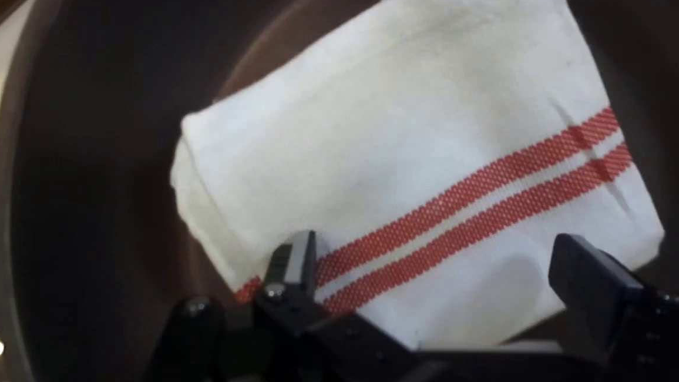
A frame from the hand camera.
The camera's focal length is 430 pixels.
- Now find how far the folded white towel at (396,140) is from point (583,213). Reply in plain English.
- About 0.074m, straight-line.
- I'm wondering how far point (387,243) is from point (120,147). Reply in plain English.
- They're about 0.105m apart.
- What's the range from the camera to point (84,11)? Reply in plain English.
- About 0.137m.
- What distance is point (564,208) from the camera at? Reply in plain English.
- It's about 0.157m away.
- Point (120,147) is how far from the camera? Reply in plain English.
- About 0.162m from the camera.
- From this vantage point, how far off is the folded white towel at (396,140)? Reply in plain English.
- About 0.154m from the camera.
